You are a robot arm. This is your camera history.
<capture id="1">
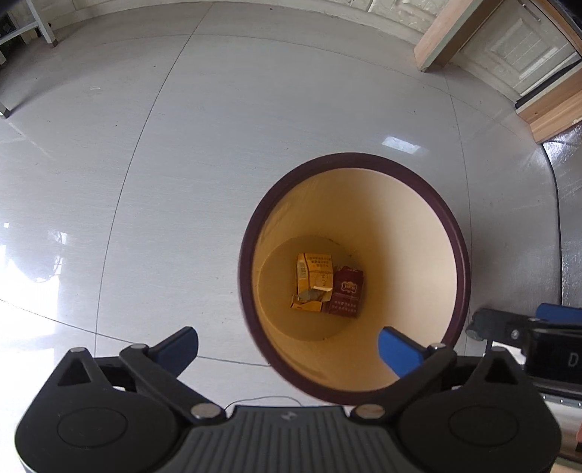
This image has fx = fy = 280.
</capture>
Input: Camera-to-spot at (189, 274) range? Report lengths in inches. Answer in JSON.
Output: {"result_in": 17.8}
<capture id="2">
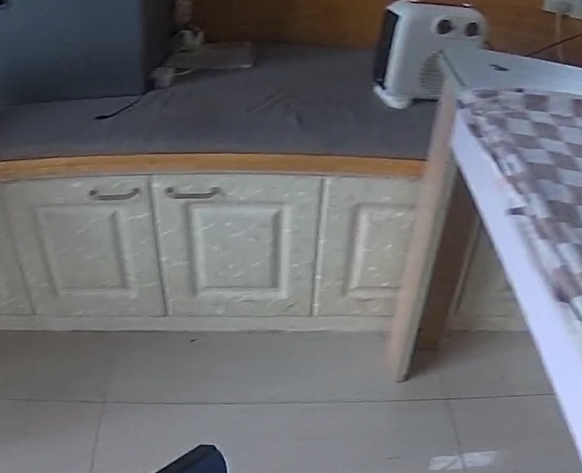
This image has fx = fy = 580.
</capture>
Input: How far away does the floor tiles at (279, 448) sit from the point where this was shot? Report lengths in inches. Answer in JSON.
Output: {"result_in": 43.3}
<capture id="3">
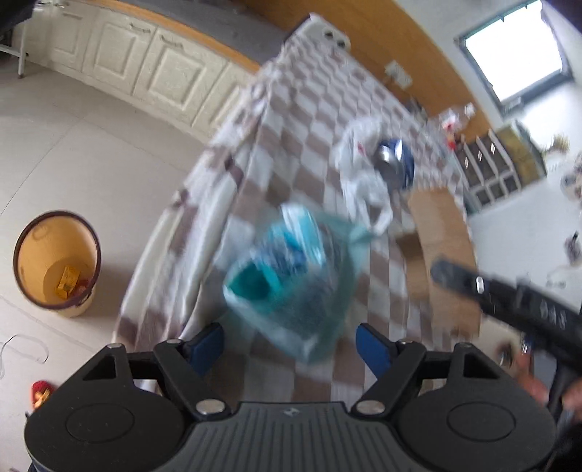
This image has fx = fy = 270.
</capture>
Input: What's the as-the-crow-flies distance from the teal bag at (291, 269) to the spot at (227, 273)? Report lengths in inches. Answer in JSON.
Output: {"result_in": 1.7}
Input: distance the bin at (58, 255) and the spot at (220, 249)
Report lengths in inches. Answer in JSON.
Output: {"result_in": 30.5}
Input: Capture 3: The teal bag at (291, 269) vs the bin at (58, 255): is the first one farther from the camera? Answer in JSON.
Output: {"result": false}
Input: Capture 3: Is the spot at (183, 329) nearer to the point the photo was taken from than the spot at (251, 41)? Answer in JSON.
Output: {"result": true}
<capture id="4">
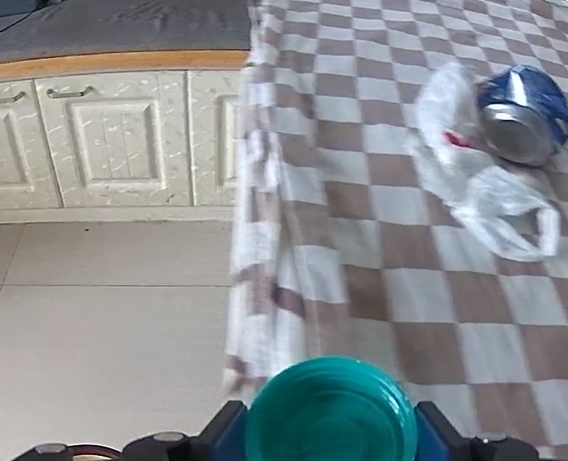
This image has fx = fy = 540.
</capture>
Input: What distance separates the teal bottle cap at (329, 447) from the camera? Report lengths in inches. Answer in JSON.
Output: {"result_in": 5.5}
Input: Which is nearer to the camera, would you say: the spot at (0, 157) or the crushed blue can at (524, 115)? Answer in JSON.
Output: {"result": "crushed blue can at (524, 115)"}
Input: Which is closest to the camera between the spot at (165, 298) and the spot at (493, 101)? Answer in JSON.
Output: {"result": "spot at (493, 101)"}
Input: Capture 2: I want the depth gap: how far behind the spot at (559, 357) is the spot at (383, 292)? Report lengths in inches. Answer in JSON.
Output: {"result_in": 33.1}
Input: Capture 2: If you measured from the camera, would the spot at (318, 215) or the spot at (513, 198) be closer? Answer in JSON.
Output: {"result": "spot at (513, 198)"}
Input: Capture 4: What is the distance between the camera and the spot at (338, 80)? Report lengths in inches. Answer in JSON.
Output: {"result_in": 18.3}
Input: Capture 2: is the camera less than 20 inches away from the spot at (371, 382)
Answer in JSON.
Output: {"result": false}
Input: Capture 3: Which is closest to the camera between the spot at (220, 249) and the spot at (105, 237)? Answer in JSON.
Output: {"result": "spot at (220, 249)"}
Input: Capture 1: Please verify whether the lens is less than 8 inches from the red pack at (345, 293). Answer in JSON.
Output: {"result": false}
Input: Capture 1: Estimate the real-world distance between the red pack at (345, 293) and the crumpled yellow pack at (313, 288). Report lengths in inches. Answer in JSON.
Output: {"result_in": 2.3}
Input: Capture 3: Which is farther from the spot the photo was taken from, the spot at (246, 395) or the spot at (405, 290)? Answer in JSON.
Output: {"result": "spot at (405, 290)"}
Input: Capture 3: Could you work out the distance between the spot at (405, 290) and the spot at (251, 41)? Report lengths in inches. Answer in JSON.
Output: {"result_in": 40.2}
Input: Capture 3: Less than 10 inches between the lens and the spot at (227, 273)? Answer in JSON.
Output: {"result": true}
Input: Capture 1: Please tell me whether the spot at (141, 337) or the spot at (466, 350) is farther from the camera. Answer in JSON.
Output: {"result": "spot at (466, 350)"}
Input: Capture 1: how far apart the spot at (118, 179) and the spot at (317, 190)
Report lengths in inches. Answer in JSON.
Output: {"result_in": 16.1}
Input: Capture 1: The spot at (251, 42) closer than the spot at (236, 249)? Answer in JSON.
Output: {"result": false}
